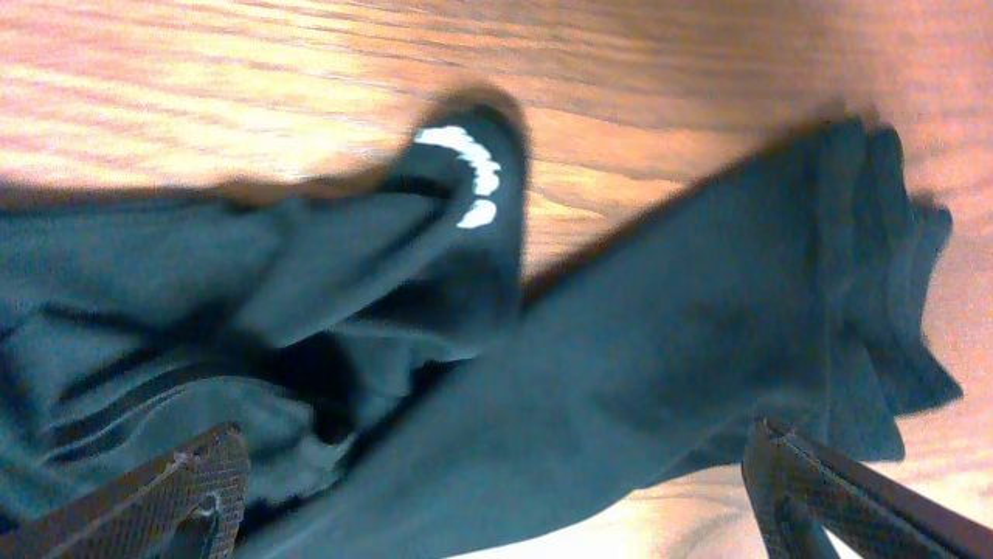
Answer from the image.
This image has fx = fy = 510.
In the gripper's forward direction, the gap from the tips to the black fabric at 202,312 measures 14 centimetres.
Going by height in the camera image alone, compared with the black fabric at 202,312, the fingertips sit lower.
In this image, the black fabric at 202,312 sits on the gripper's left.
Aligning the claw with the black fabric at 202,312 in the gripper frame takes 14 centimetres to the left and 4 centimetres down.
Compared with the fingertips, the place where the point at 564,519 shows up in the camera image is lower.
